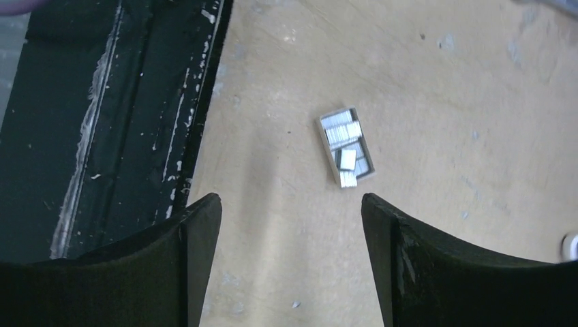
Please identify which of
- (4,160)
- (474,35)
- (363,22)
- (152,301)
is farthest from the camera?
(474,35)

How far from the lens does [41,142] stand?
0.188 meters

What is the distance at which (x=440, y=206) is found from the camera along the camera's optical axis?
255 millimetres

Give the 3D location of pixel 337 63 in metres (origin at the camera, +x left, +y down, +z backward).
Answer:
(-0.034, -0.084, -0.236)

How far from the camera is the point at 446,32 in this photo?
0.254 metres

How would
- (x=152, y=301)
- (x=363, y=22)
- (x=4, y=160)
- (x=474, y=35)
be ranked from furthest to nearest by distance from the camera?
(x=474, y=35) → (x=363, y=22) → (x=4, y=160) → (x=152, y=301)

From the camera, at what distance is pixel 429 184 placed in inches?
9.94

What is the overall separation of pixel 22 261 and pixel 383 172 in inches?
10.20

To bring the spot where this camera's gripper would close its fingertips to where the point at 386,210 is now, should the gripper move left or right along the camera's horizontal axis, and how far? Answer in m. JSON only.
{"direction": "right", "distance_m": 0.037}

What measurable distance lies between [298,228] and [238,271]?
5.5cm

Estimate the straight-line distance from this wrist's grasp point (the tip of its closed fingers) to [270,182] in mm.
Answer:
79

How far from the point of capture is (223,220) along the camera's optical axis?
0.721 feet

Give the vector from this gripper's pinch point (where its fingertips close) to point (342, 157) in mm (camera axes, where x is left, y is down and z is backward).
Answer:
(-38, -24, -74)

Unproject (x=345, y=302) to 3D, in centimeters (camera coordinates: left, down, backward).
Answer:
(-4.2, 10.8, -23.9)

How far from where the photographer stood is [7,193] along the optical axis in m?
0.185

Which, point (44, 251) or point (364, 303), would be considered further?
point (364, 303)

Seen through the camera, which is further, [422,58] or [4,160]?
[422,58]

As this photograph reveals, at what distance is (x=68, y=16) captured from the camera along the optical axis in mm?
192

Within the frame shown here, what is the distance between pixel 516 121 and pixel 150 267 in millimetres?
317

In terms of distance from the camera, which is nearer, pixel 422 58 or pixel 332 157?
pixel 332 157

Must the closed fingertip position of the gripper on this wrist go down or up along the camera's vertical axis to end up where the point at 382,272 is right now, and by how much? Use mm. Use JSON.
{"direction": "down", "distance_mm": 26}

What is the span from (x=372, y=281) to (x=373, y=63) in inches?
7.08

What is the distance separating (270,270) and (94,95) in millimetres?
175

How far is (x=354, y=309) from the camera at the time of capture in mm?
240

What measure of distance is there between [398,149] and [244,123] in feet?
0.419

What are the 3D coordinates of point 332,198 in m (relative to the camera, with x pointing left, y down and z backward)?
(-0.030, 0.024, -0.236)

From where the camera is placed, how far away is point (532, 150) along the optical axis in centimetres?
27.3
